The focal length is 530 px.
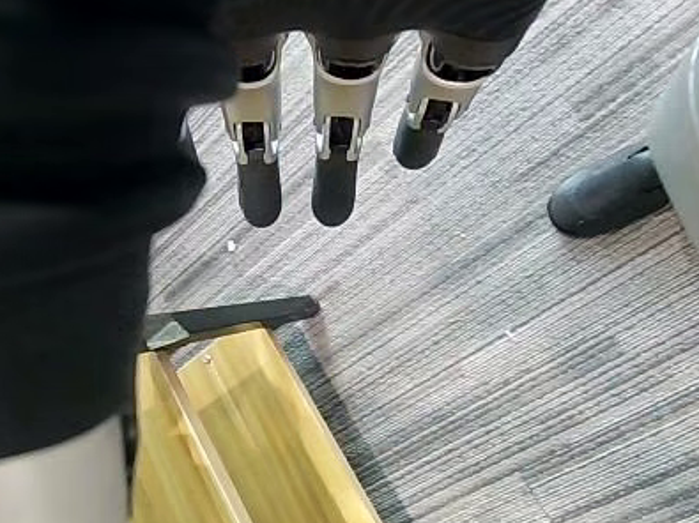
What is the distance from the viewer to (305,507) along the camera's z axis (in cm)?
59.3

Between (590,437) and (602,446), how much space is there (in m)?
0.013

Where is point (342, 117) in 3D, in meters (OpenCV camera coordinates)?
(-0.002, -0.041, 0.151)

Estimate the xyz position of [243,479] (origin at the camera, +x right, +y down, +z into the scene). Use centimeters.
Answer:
(-12.5, 25.5, 62.5)

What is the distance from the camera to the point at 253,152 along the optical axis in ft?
0.521

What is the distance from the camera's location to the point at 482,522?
2.055ft

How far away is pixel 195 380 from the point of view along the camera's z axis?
64.8 cm

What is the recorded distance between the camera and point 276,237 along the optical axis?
2.373 ft

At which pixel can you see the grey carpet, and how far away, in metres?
(583,378), 0.578 metres

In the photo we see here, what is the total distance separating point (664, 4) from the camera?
53.2 centimetres

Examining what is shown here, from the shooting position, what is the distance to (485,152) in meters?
0.605

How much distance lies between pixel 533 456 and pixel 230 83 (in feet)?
2.037

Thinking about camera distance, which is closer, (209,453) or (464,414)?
(209,453)

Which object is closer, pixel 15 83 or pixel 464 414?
pixel 15 83

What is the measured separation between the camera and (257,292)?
0.741 m

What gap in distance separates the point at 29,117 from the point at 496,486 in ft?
2.165

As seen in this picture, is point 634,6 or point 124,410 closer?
point 124,410

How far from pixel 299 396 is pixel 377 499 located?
0.607 feet
